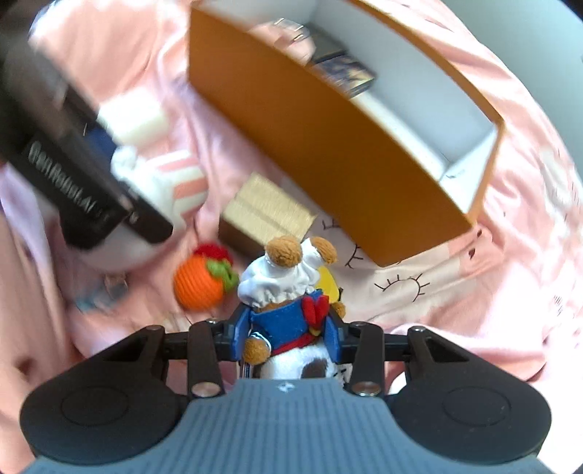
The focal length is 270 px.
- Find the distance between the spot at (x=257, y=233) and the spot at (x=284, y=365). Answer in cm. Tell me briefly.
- Roughly 10.0 cm in a straight line.
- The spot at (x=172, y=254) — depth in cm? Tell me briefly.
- Around 21.7 cm.
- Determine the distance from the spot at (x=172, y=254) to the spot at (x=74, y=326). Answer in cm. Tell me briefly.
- 11.3 cm or so.
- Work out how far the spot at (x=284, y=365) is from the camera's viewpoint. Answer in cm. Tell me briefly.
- 12.1 cm from the camera.
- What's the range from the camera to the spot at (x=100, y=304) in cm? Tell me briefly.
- Around 18.9 cm.
